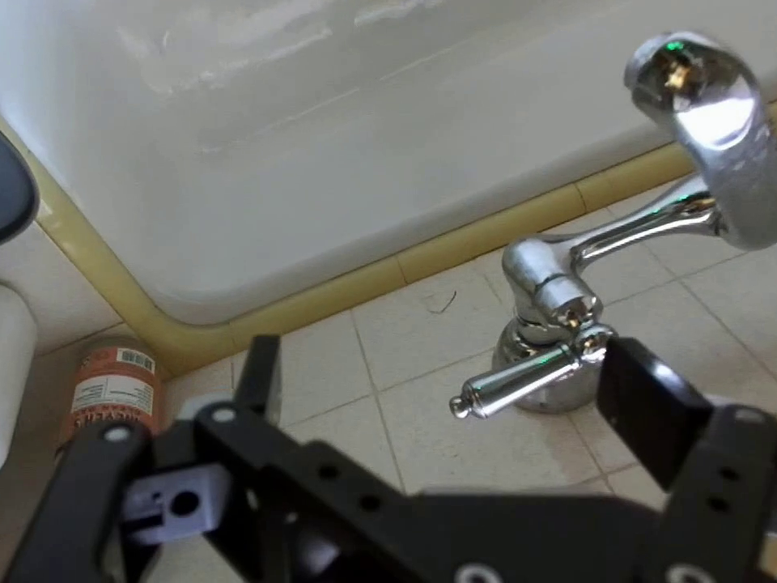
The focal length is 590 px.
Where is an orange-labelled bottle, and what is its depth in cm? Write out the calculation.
Pixel: (115, 388)
Edges: (73, 394), (161, 384)
Size in pixels = √((161 − 73)² + (394 − 384)²) = 89 px
Real size ≈ 6.1 cm
Depth = focal length × real size / size in pixels = 590 × 6.1 / 89 = 40.4 cm
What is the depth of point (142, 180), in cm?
48.6
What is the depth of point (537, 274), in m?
0.307
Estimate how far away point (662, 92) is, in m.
0.195
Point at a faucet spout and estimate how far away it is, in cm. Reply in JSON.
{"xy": [734, 163], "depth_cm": 21.3}
